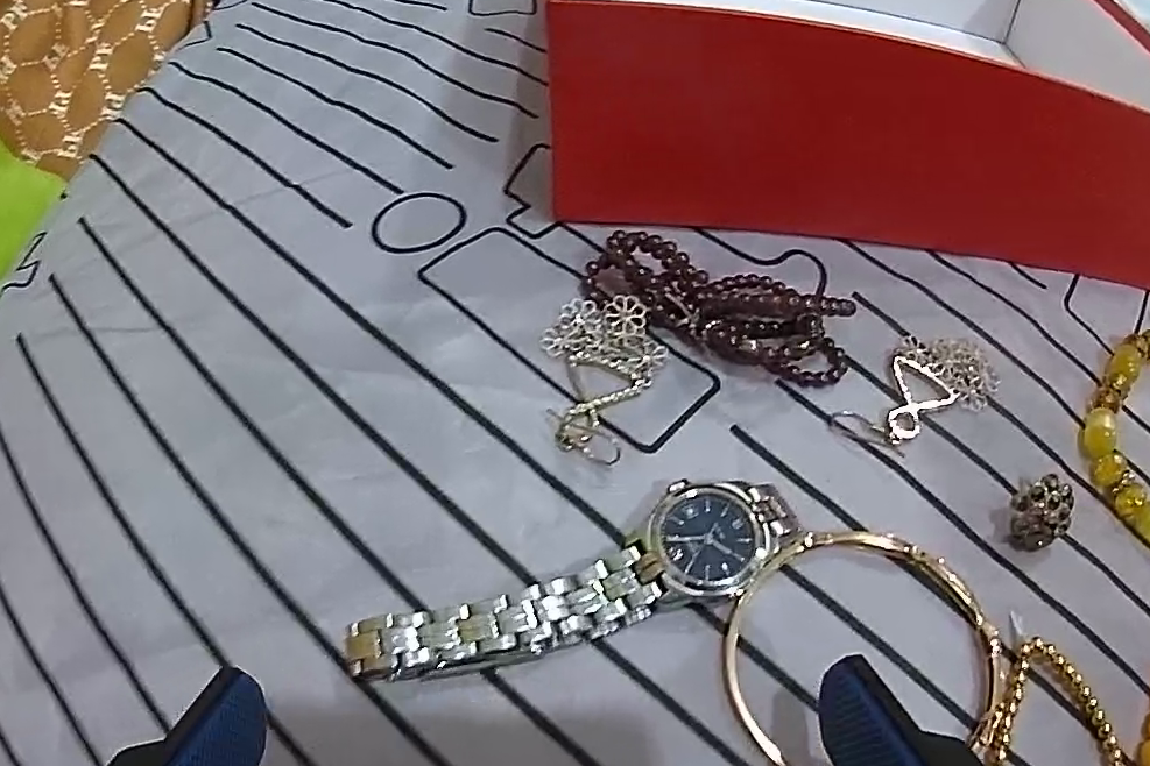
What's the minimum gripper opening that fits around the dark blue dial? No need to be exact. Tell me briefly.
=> About 2 centimeters.
